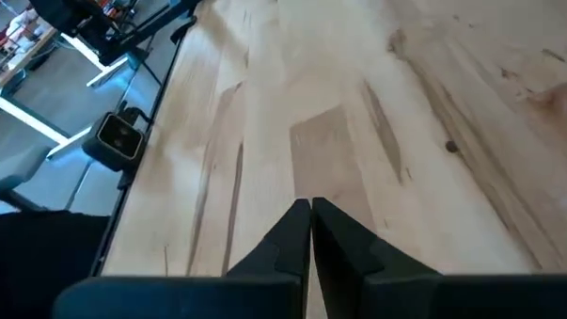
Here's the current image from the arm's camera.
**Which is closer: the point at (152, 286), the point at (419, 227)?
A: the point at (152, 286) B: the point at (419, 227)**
A: the point at (152, 286)

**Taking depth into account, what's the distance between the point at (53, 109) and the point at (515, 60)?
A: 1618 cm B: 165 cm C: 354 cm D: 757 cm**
C: 354 cm

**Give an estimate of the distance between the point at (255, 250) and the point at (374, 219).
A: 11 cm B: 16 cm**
A: 11 cm

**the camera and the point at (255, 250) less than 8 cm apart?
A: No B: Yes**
B: Yes

